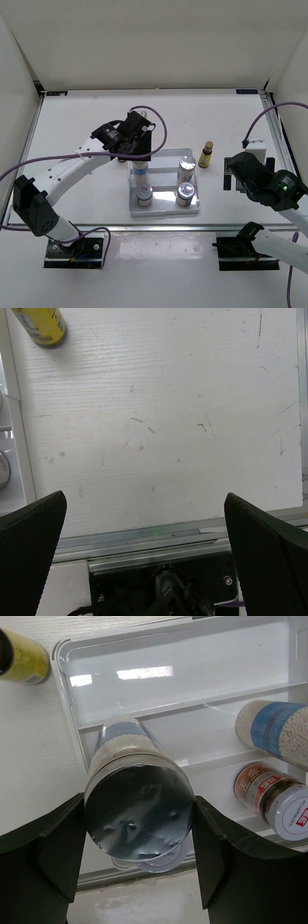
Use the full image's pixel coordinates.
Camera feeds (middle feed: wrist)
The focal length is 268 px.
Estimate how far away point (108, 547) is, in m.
0.356
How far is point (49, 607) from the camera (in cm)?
34.2
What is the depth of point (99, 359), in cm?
32.6
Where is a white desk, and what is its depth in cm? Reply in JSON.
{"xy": [162, 424], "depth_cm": 34.5}
